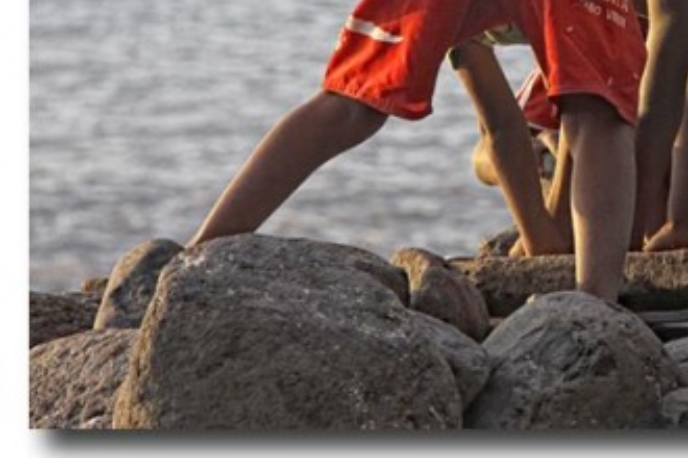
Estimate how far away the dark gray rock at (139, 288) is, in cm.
1118.0
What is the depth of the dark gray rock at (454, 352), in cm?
982.0
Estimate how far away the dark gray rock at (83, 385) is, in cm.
1057.8
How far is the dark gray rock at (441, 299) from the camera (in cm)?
1076.6
